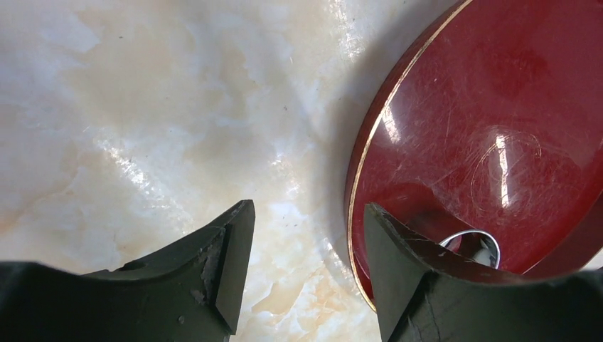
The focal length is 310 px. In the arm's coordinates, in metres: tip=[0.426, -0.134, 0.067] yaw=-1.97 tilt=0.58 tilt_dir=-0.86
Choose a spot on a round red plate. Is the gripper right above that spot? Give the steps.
Round red plate: at (480, 140)
Where the gripper would land: (285, 175)
Error right in the image ~ 0.148 m
Error up in the image ~ 0.012 m
Image right, in the arm's axes = (cos(yaw), sin(yaw)) = (cos(-1.97), sin(-1.97)) = (-0.389, -0.921)
Image up, in the arm's axes = (-sin(yaw), cos(yaw)) = (0.921, -0.389)
Move = error right * image right + error up * image up = 0.148 * (-0.389, -0.921) + 0.012 * (0.921, -0.389) = (-0.047, -0.141) m
Goal = tip + move = (0.426, -0.134) + (-0.047, -0.141) = (0.379, -0.275) m
Distance to move = sqrt((-0.047)**2 + (-0.141)**2) = 0.149 m
Lined up (within 0.02 m)? 0.149 >= 0.02, so no
